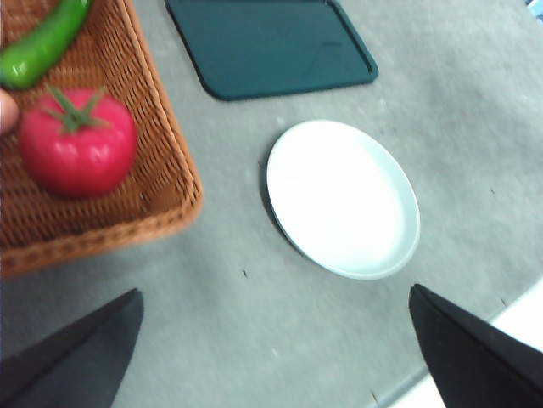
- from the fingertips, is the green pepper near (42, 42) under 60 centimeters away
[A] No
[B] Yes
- B
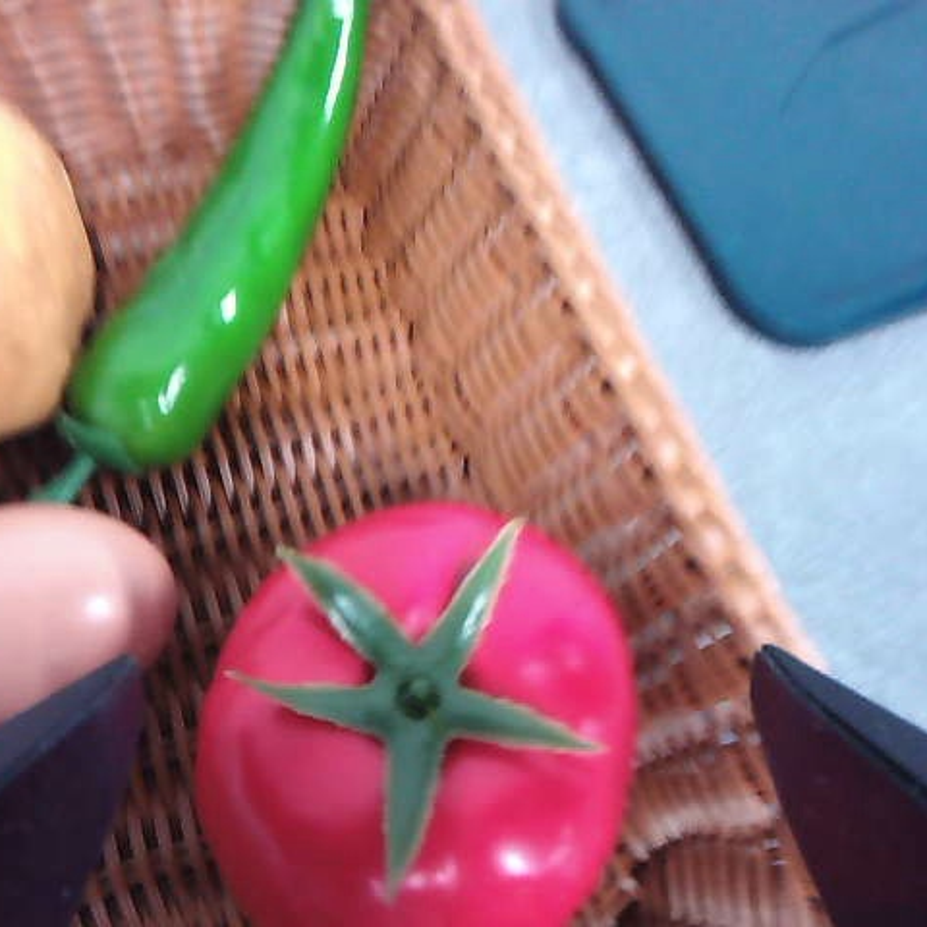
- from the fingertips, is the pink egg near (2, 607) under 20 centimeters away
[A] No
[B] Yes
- B
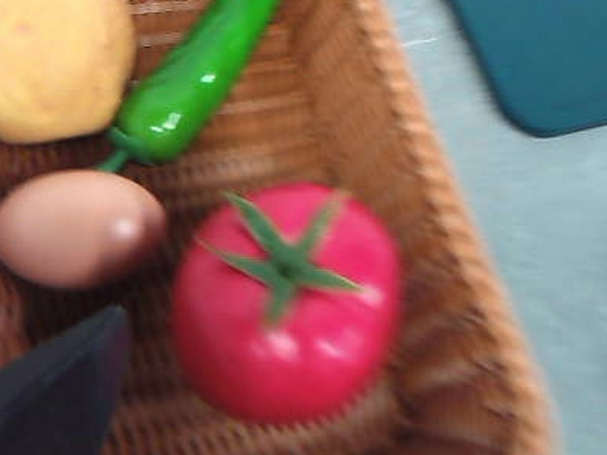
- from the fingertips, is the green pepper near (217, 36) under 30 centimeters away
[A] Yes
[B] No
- A
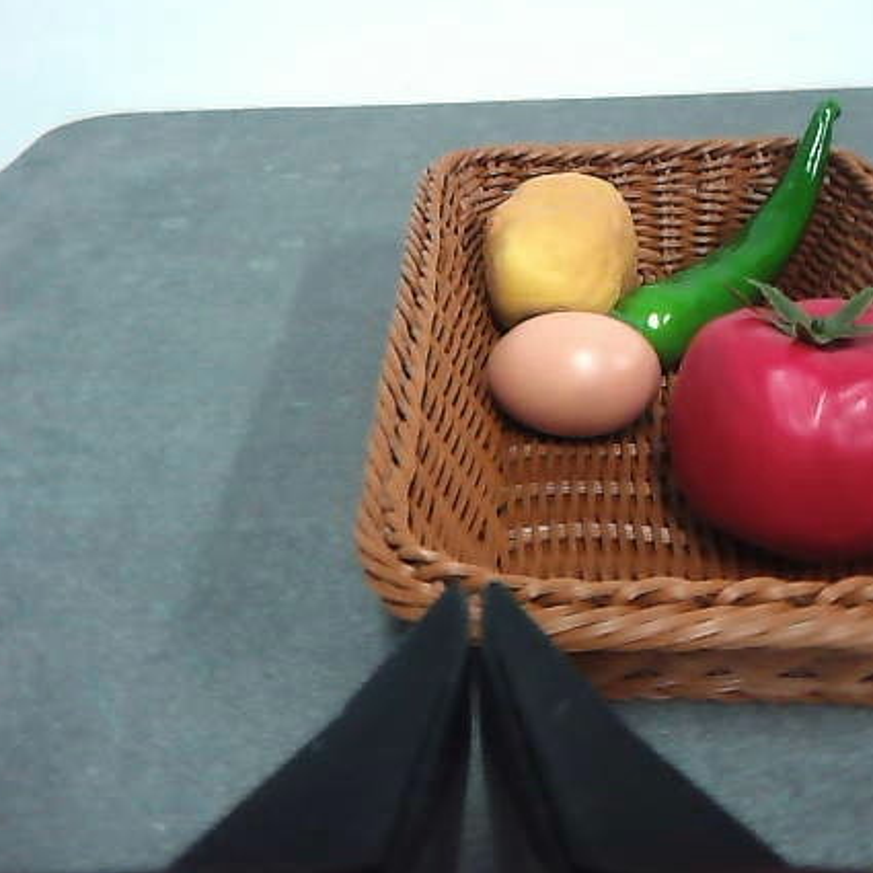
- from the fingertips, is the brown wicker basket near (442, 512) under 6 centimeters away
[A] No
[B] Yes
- A
